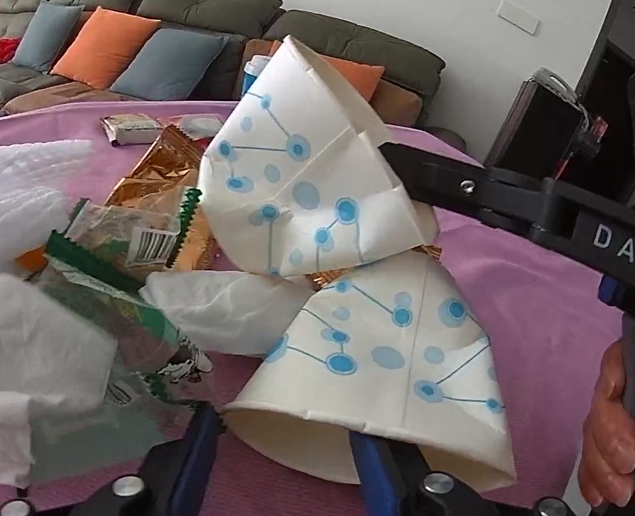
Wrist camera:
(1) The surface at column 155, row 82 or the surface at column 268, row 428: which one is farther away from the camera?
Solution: The surface at column 155, row 82
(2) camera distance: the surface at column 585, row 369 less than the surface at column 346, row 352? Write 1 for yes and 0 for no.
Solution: 0
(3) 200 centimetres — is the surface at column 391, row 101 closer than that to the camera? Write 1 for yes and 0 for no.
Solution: 1
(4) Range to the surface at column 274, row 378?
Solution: Roughly 10.8 centimetres
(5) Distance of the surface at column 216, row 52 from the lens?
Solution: Roughly 135.6 centimetres
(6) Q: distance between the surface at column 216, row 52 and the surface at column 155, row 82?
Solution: Roughly 25.9 centimetres
